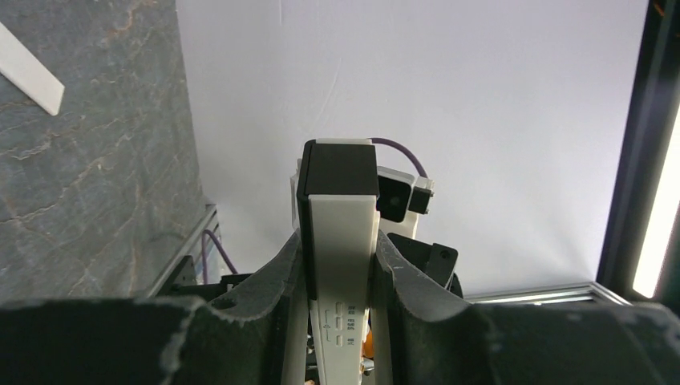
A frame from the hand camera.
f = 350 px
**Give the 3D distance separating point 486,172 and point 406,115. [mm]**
229

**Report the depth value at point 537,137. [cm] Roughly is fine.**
76

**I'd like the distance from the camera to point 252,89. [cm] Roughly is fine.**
65

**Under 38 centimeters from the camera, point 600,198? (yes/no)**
no

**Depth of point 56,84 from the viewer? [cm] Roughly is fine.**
26

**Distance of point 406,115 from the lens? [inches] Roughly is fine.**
28

